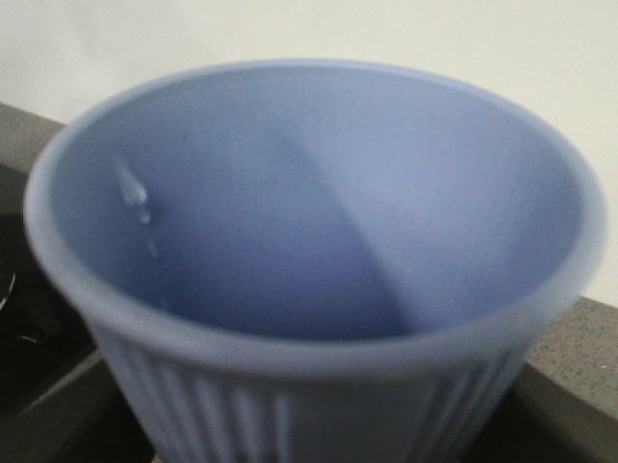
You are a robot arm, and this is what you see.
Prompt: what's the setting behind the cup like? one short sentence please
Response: there's a speckled grey surface in front of a plain pale wall.

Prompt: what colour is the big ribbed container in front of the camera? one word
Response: blue

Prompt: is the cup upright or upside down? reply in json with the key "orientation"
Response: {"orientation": "upright"}

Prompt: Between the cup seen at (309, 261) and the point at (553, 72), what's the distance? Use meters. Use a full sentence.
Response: The cup seen at (309, 261) and the point at (553, 72) are 0.262 m apart.

